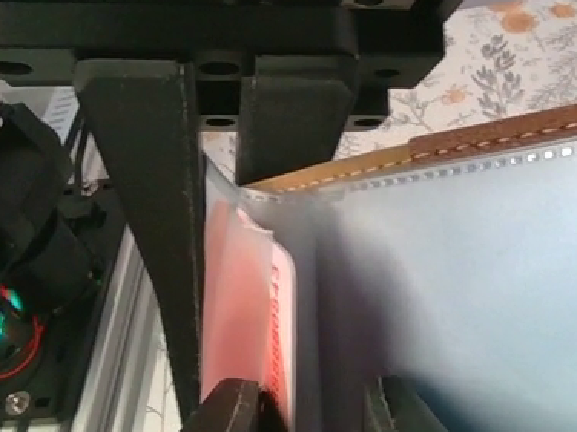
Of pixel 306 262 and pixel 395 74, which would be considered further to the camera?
pixel 395 74

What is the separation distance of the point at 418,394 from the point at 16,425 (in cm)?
39.7

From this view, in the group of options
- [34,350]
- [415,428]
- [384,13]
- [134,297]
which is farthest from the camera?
[134,297]

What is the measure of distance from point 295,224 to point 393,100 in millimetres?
443

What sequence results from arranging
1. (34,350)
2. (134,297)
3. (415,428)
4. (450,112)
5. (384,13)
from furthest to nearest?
1. (450,112)
2. (134,297)
3. (34,350)
4. (384,13)
5. (415,428)

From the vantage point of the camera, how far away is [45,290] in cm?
43.9

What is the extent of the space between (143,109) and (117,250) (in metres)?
0.39

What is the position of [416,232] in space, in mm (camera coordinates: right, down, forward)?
(18, 2, 94)

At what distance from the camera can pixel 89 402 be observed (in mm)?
422

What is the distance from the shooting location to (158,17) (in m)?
0.12

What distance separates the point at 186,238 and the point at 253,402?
0.05 metres

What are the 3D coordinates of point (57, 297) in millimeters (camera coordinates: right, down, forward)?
(-154, 54, 448)

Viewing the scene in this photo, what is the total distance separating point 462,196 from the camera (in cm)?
8.9

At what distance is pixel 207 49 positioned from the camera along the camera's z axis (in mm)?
119

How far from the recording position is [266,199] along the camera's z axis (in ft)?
0.35

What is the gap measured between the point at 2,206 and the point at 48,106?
0.952ft

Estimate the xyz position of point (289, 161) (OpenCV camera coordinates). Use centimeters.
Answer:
(0.0, -1.1, 12.8)

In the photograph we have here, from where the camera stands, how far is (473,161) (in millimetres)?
89

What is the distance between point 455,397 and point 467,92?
18.03 inches

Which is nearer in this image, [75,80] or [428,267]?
[428,267]

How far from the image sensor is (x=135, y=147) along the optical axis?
120mm

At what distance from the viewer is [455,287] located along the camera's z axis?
89 millimetres

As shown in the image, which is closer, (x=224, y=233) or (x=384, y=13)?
(x=224, y=233)
